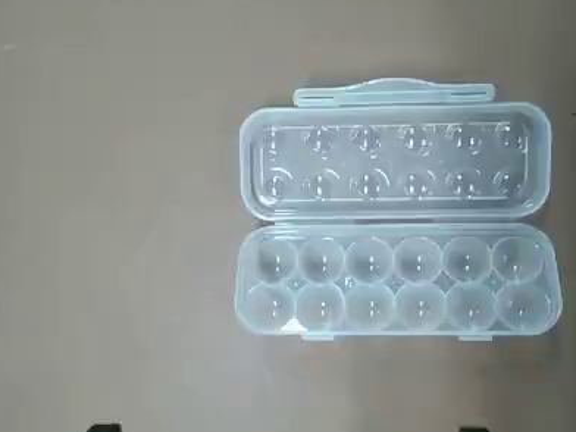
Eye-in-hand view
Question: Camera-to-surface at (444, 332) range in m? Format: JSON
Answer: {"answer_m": 0.545}

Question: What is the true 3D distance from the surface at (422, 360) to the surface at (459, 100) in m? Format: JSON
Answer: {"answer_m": 0.266}

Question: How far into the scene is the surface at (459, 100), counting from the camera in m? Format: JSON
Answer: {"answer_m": 0.548}

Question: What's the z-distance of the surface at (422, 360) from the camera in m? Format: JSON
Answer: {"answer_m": 0.581}

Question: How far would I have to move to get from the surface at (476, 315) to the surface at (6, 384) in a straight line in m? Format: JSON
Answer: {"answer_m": 0.522}

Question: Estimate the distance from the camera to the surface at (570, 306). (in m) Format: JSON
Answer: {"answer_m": 0.557}

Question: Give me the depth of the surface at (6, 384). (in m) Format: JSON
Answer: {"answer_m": 0.651}

